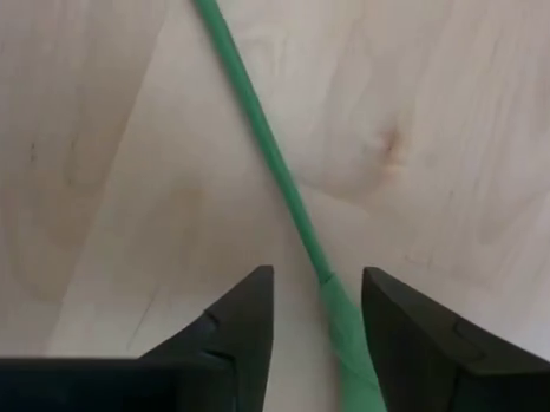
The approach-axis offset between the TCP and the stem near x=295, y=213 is 0.6in.
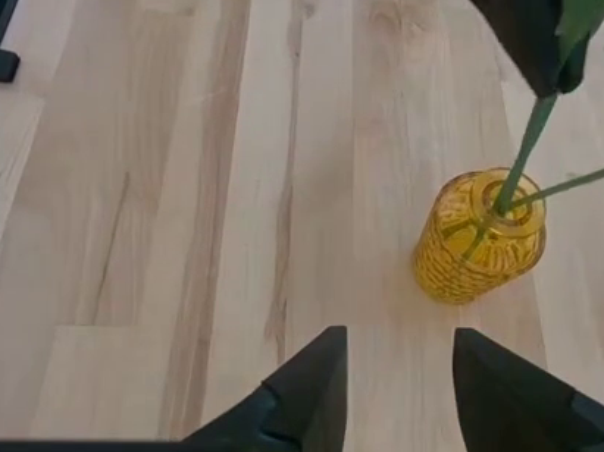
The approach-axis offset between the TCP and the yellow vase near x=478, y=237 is 6.2in.
